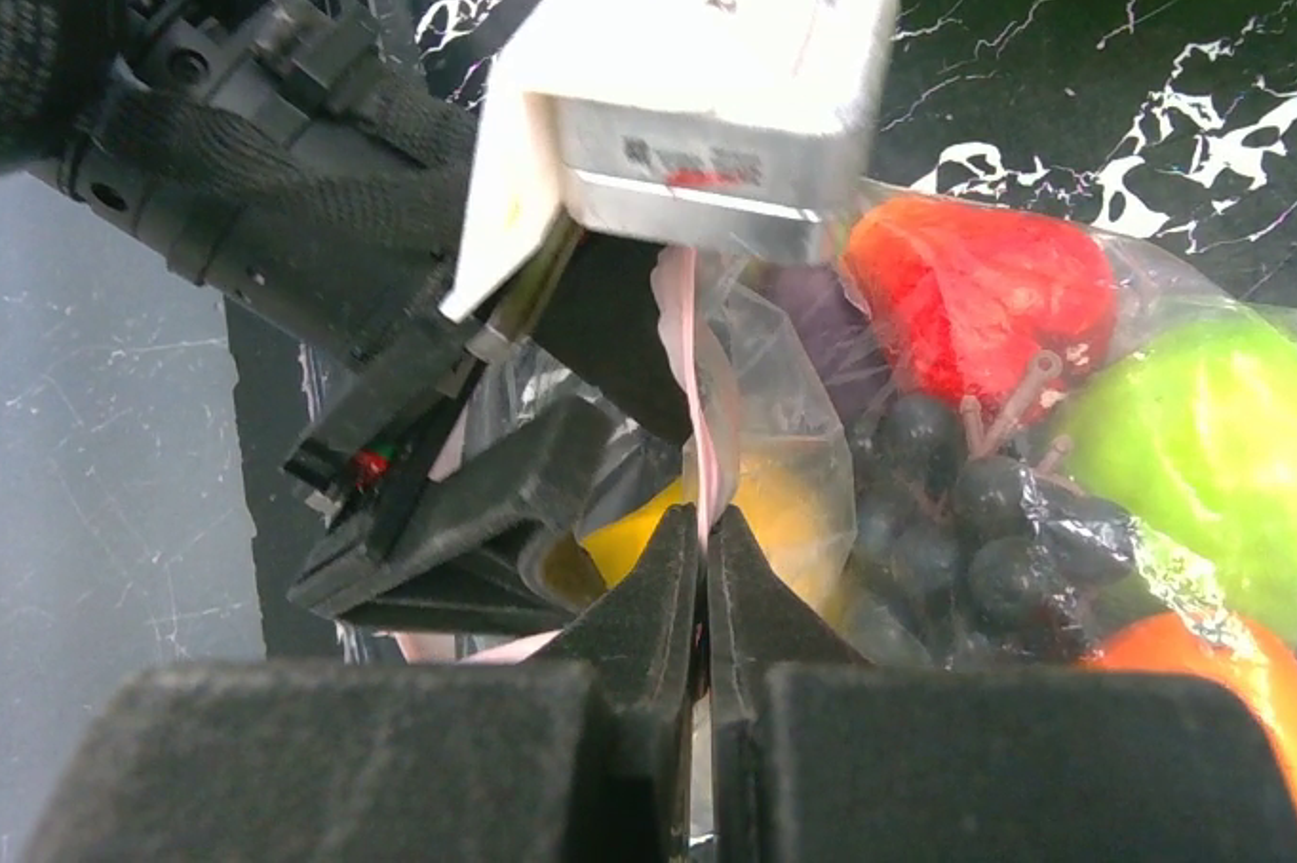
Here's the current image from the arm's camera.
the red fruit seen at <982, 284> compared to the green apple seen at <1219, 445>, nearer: green apple
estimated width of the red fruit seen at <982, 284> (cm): 6.1
